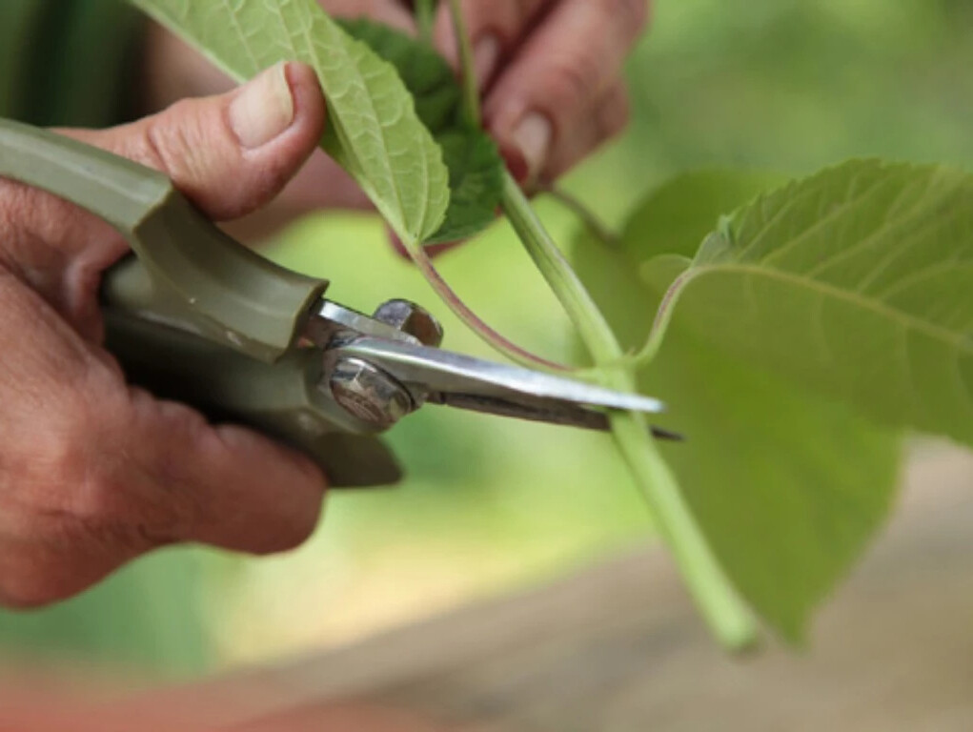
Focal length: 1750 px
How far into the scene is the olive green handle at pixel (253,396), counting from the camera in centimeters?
34.9 centimetres.
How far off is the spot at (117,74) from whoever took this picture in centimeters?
54.9 centimetres.
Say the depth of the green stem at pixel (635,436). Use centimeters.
29.1 centimetres.
